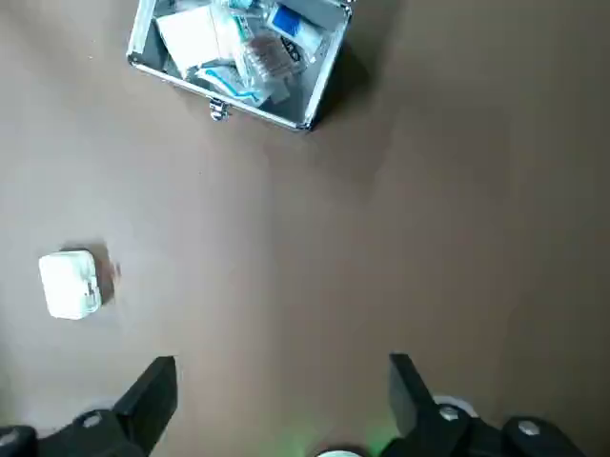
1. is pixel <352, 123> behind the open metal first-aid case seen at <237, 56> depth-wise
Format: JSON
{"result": true}
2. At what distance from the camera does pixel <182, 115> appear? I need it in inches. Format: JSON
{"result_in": 23.4}
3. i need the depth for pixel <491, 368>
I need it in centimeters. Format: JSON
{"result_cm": 67.8}
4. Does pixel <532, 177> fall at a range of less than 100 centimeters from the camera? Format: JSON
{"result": true}
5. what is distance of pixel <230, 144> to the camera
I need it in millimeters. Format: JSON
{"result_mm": 602}
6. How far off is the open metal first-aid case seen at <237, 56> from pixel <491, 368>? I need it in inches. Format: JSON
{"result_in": 27.0}
